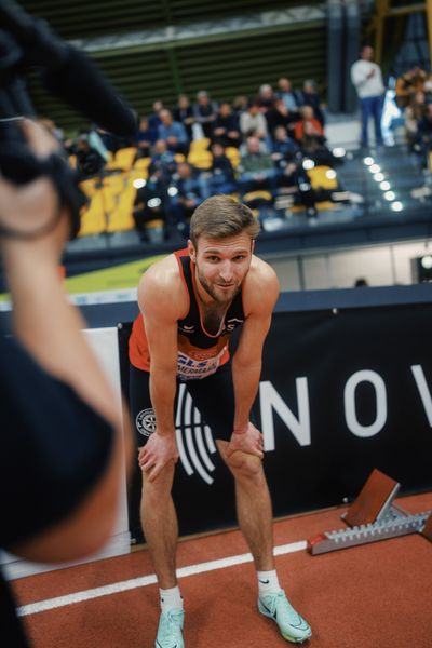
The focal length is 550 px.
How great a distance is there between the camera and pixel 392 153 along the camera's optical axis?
9.76m

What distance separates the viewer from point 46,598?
2707mm

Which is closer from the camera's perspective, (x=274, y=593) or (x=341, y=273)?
(x=274, y=593)

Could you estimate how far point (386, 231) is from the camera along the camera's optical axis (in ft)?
31.7

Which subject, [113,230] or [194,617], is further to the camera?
[113,230]

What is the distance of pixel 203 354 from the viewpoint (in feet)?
8.11

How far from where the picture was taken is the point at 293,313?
3.36 m

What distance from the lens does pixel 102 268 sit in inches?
364

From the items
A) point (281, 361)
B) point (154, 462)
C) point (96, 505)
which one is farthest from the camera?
point (281, 361)

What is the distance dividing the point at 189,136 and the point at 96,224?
10.7 ft

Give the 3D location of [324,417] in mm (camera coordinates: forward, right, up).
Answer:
(3410, 672, -579)

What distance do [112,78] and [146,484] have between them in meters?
15.4

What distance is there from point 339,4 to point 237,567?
15285 mm

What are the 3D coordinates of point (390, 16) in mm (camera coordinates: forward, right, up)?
(15203, 4816, 8484)

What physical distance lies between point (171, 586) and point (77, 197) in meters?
2.11

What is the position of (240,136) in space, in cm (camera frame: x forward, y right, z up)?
(1043, 46, 355)

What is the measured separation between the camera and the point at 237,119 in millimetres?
10867

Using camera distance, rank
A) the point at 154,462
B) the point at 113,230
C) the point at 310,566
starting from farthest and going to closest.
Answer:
the point at 113,230, the point at 310,566, the point at 154,462

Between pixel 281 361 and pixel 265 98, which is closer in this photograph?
pixel 281 361

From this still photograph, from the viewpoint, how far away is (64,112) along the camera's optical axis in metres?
16.3

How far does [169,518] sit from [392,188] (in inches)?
340

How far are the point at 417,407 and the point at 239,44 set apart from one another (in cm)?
1437

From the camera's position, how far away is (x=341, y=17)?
14.4 meters
